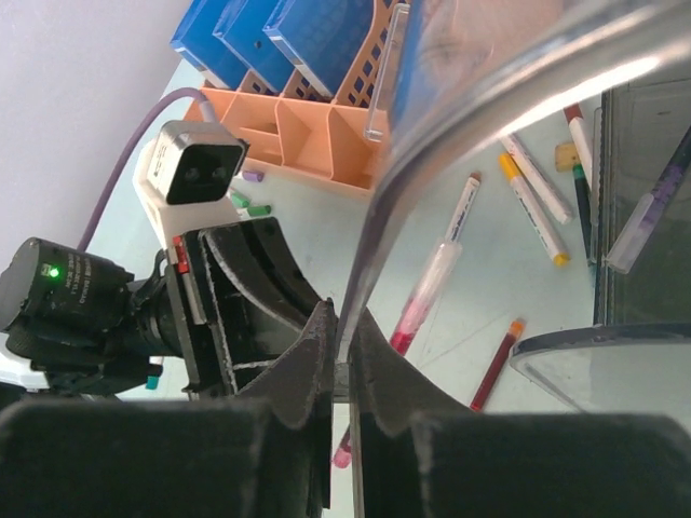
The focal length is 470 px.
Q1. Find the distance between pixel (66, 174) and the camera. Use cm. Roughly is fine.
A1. 85 centimetres from the camera.

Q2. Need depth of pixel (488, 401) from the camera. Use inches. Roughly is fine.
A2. It's 15 inches away.

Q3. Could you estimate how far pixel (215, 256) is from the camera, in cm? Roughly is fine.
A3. About 25 centimetres.

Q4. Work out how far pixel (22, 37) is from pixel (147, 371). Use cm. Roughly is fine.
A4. Best guess: 69 centimetres.

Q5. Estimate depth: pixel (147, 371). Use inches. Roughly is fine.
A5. I'd estimate 14 inches.

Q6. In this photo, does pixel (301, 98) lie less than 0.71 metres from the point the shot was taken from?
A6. Yes

